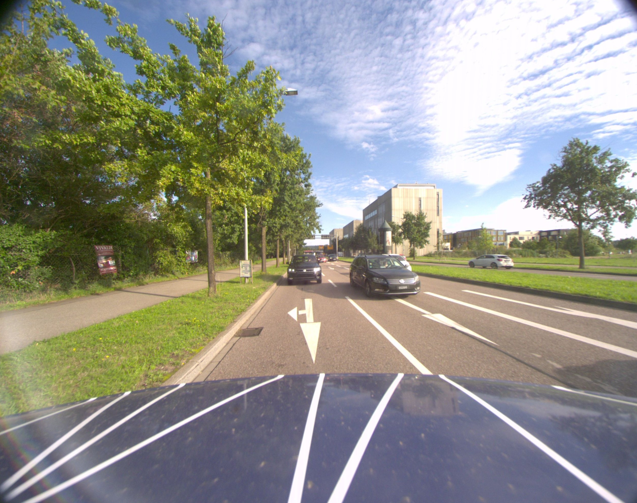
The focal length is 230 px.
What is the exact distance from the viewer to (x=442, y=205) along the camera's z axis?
7910 centimetres

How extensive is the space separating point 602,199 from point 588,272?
5.47 meters

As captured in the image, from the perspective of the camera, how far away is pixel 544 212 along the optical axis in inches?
841

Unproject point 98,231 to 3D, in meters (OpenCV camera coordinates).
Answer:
(-9.50, -0.84, 10.32)

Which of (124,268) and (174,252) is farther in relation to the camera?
(174,252)

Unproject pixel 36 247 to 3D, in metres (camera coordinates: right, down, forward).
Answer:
(-8.49, -0.11, 7.21)

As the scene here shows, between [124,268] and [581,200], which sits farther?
[581,200]

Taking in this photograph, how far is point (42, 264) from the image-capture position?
24.7 feet

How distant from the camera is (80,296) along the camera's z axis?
8.16m

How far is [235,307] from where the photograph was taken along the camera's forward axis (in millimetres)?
7047

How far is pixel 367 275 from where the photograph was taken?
9117mm

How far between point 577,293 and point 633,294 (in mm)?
1197

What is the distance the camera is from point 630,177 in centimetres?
1692

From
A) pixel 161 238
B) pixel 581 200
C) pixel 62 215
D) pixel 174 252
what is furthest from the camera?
pixel 581 200

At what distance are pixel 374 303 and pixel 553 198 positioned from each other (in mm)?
25589

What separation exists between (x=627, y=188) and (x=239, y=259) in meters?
35.3

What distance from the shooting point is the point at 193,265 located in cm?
1718

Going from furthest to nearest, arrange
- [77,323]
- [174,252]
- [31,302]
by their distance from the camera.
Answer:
[174,252] → [31,302] → [77,323]

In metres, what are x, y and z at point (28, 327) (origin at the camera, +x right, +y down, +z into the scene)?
(-6.47, 1.70, 5.29)

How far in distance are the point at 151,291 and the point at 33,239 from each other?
3.89 meters

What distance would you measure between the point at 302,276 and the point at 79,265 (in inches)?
339

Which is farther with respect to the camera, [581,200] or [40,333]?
[581,200]

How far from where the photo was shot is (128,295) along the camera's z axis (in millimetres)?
9263
